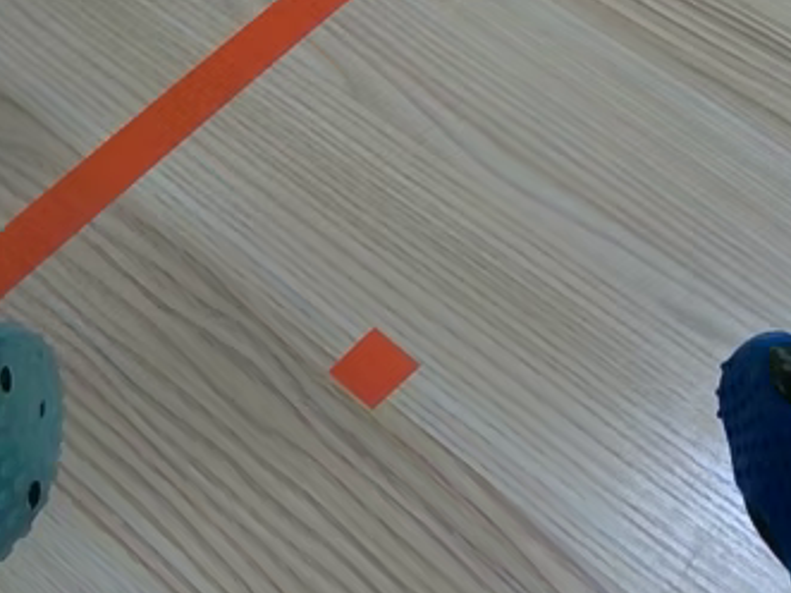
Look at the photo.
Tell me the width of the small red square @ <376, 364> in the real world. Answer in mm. 19 millimeters.
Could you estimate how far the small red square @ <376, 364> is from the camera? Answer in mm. 287 millimeters.
